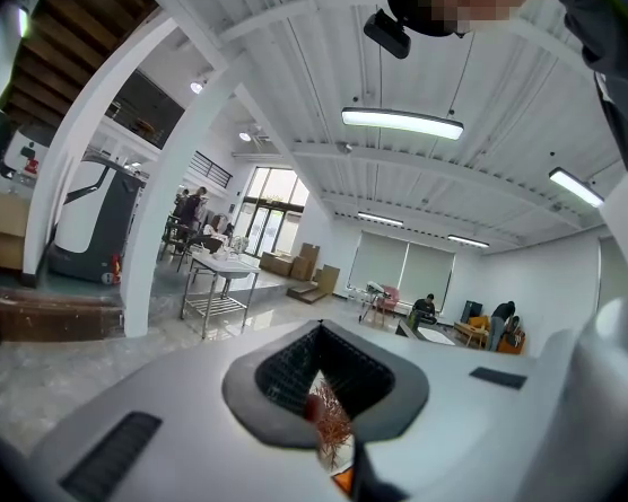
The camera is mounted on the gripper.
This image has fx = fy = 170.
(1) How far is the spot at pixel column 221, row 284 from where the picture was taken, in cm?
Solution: 234.0cm
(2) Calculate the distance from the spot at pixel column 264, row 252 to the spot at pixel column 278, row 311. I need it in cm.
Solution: 273.1cm
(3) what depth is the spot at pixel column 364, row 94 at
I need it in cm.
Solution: 128.9cm
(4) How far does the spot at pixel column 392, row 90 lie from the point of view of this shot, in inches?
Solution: 45.0in
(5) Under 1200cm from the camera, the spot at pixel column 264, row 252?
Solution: Yes
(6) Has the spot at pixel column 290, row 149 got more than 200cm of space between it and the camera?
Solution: Yes
